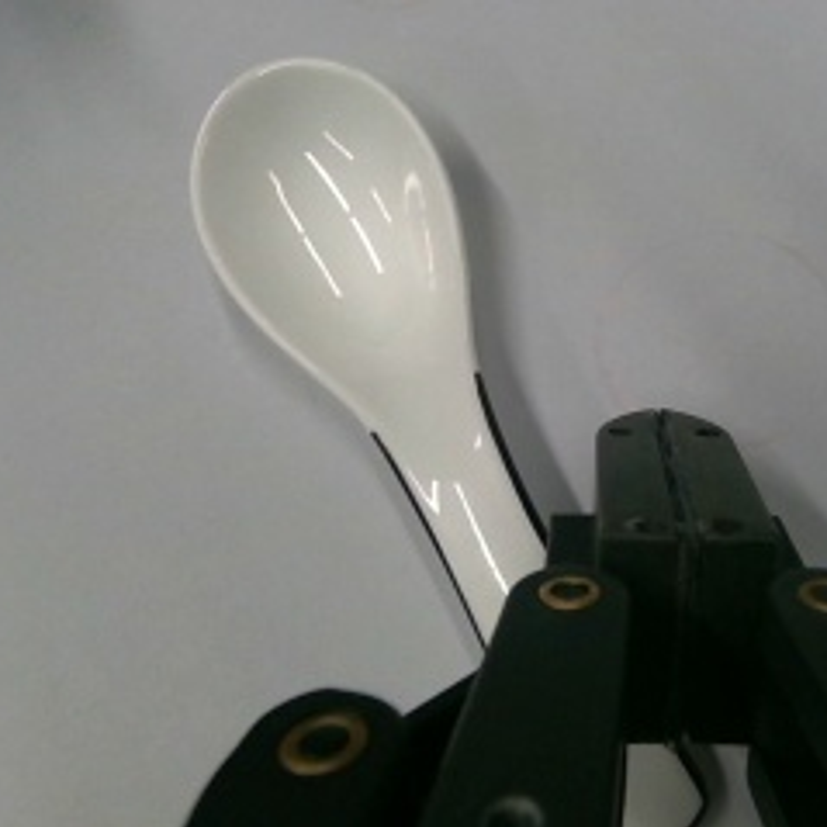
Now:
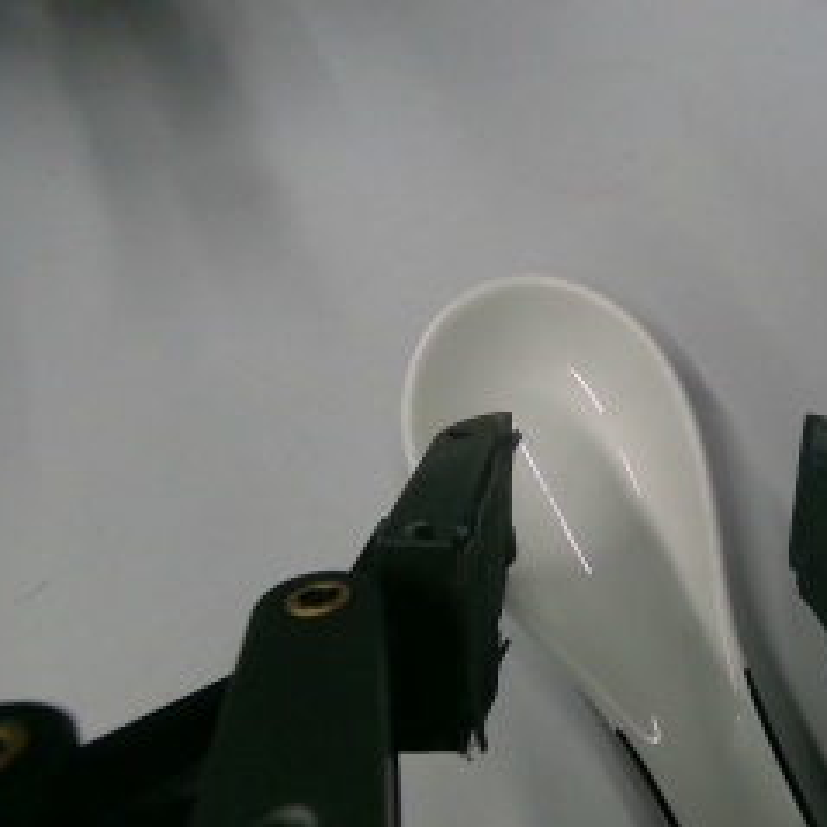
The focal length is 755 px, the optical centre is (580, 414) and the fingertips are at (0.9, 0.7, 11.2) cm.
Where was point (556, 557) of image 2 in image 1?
[307, 282]
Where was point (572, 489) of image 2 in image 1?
[327, 231]
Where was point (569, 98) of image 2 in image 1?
out of view
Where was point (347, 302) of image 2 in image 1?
[170, 113]
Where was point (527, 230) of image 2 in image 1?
[336, 41]
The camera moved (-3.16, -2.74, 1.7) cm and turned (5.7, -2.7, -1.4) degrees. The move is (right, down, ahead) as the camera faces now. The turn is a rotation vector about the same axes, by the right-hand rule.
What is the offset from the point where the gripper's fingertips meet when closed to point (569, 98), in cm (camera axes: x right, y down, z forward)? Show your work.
Match in image 1: out of view, so can't triangulate
Depth ≈ 16.8 cm
Right of the camera = (x - centre x) * depth / focal length = (569 - 580) * 16.8 / 755 = -0.2 cm
Down from the camera = (y - centre y) * depth / focal length = (98 - 414) * 16.8 / 755 = -7.0 cm
Offset = (right, down, depth) - fingertips = (-0.2, -7.0, 16.8) - (0.9, 0.7, 11.2) = (-1.1, -7.7, 5.6) cm
Between the fingers? no
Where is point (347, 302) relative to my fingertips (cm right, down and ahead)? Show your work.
Match in image 1: (170, 113)
Lens distortion: small
With the camera's turn undone = (170, 113) rotated by (-5.7, 2.7, 1.4) degrees = (234, 194)
Parallax in x = 234 - 347 = -113 px
Pixels from centre = 234 - 580 = -346 px
Depth = (focal length * move right - pixels from centre * move ahead) / parallax = (755 * (-3.16) - (-346) * 1.7) / (-113) = (-2385.8 - (-588.2)) / (-113) = -1797.6 / (-113) = 15.9 cm
Right of the camera = (x - centre x) * depth / focal length = (347 - 580) * 15.9 / 755 = -4.9 cm
Down from the camera = (y - centre y) * depth / focal length = (302 - 414) * 15.9 / 755 = -2.4 cm
Offset = (right, down, depth) - fingertips = (-4.9, -2.4, 15.9) - (0.9, 0.7, 11.2) = (-5.8, -3.1, 4.7) cm
Between the fingers? no
